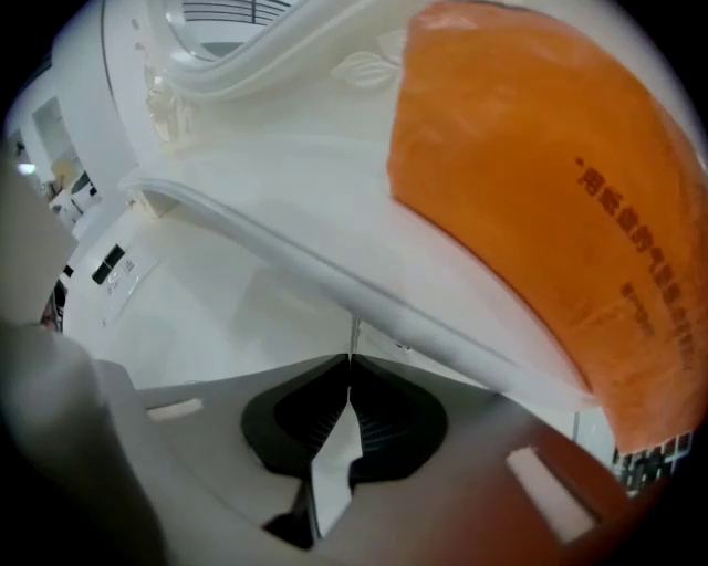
Using depth, how far is the point at 227,254 from the point at 340,240? -> 17 centimeters
What's the z-distance of the point at 429,311 from the camera? -> 4 centimeters
Estimate the camera's range to the point at 441,337. -> 4 centimeters
how about the point at 221,167, is it farther than 20 centimeters from the camera
Return a boolean. -> False
